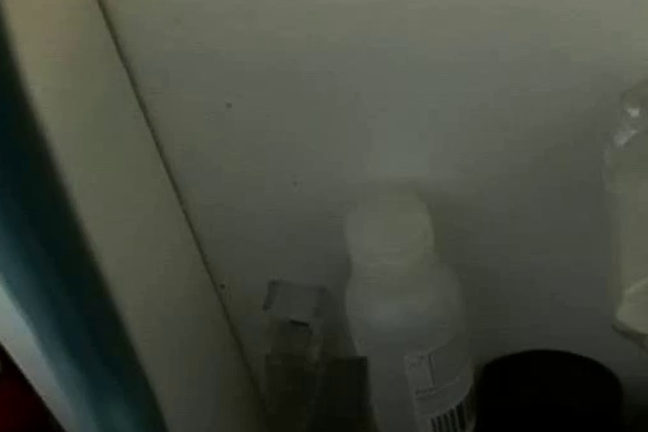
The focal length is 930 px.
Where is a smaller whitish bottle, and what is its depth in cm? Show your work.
Pixel: (405, 310)
Edges: (351, 337), (463, 317)
Size in the image = √((463 − 351)² + (337 − 317)²) = 114 px
True size ≈ 3.2 cm
Distance = focal length × true size / size in the image = 930 × 3.2 / 114 = 26.1 cm
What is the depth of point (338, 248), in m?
0.276
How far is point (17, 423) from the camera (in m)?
0.294
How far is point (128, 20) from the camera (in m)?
0.229
